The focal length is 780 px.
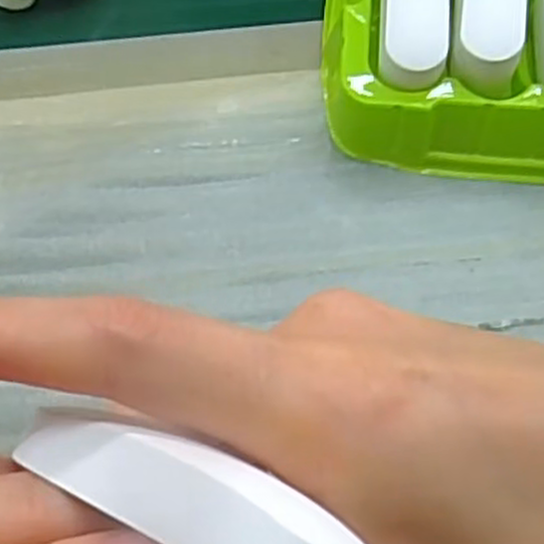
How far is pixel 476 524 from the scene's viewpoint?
0.402 feet

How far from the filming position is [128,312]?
0.12 meters

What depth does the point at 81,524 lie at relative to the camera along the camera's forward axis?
12.0cm

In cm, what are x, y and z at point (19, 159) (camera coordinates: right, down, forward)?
(-9.5, -4.3, 29.9)

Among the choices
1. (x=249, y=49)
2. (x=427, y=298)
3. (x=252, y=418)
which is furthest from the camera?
(x=249, y=49)

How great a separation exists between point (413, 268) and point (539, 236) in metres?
0.05

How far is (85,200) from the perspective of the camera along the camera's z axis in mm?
293

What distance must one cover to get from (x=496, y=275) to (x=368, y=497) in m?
0.17

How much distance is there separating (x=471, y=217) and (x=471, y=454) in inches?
6.91

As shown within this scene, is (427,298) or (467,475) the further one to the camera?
(427,298)

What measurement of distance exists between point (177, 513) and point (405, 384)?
41 millimetres

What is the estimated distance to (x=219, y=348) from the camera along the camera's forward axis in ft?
0.40

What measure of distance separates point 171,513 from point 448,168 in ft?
0.69

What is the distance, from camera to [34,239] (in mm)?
286

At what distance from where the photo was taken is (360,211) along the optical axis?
0.947ft

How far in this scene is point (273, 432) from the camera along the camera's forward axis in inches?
4.76

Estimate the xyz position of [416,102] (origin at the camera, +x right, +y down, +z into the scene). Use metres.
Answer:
(0.050, -0.059, 0.272)

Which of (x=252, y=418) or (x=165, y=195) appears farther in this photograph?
(x=165, y=195)

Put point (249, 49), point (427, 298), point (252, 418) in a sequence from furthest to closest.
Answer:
point (249, 49) > point (427, 298) > point (252, 418)

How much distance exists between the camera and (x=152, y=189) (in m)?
0.30

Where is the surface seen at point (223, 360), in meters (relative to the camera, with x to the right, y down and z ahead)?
(-0.007, 0.014, 0.121)

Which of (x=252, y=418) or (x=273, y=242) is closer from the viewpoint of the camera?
(x=252, y=418)
